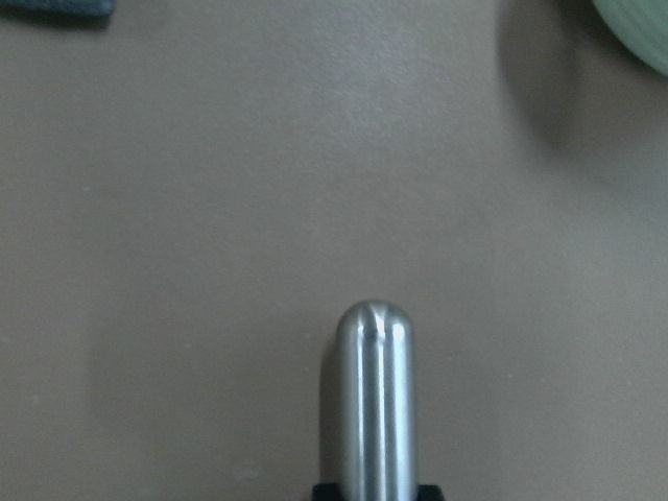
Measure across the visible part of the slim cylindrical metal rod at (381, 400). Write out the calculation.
Real span ≈ 1.9 cm
Edges: (342, 401), (414, 400)
Span in the image = sqrt((414 - 342)^2 + (401 - 400)^2) = 72 px
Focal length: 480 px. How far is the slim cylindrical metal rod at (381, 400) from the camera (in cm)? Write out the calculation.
Depth = focal length * real span / span in the image = 480 * 1.9 / 72 = 12.7 cm
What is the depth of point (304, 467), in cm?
14.5
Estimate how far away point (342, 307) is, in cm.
15.2
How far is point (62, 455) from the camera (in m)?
0.140
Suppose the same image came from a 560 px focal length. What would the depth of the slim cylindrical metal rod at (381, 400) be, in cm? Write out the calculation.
Depth = focal length * real span / span in the image = 560 * 1.9 / 72 = 14.8 cm
